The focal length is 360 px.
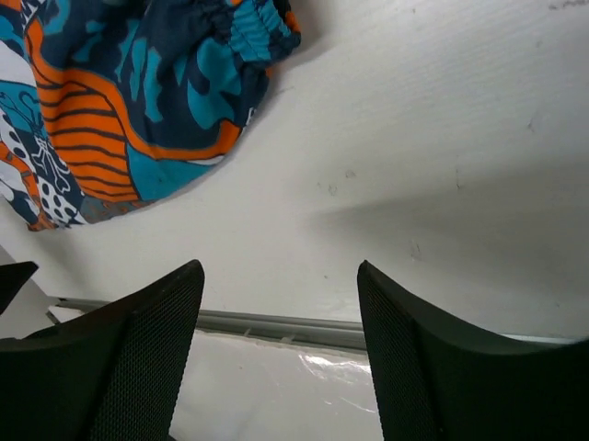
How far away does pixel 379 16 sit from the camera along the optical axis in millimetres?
130

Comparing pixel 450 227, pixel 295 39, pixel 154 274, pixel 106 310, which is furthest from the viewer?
pixel 154 274

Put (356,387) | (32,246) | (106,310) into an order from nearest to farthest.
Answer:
(106,310), (356,387), (32,246)

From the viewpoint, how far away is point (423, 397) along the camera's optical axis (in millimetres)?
72

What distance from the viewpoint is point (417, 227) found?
17.5cm

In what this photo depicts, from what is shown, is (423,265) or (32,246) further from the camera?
(32,246)

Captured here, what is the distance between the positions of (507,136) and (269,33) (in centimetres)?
9.6

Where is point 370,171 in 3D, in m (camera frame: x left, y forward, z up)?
(-0.036, 0.170, 0.026)

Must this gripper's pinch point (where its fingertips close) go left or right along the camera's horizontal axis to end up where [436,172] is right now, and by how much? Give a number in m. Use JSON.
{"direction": "right", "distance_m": 0.067}

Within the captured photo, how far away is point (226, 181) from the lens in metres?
0.23

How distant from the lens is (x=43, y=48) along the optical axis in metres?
0.17

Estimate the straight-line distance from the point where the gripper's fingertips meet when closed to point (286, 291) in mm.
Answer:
122

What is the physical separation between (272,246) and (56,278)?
548mm

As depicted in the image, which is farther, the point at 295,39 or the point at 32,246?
the point at 32,246

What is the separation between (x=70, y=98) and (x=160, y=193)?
71mm

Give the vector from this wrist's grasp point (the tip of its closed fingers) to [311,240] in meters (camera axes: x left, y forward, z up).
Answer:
(-0.016, 0.071, 0.008)

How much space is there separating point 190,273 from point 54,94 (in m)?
0.14

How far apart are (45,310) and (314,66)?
0.86 m

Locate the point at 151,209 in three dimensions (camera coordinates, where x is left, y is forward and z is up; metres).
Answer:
(0.120, 0.300, 0.013)

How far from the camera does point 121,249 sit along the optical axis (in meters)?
0.39

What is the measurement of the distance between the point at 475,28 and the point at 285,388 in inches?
13.42

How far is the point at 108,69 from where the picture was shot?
17.7 centimetres

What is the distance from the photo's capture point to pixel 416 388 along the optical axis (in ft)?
0.25

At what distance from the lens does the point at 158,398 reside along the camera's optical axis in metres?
0.10

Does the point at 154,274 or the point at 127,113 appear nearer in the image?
the point at 127,113

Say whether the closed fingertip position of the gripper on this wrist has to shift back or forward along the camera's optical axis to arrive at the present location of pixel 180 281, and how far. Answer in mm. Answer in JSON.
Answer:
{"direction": "back", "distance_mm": 32}

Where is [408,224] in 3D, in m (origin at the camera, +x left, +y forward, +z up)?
(-0.056, 0.177, 0.001)
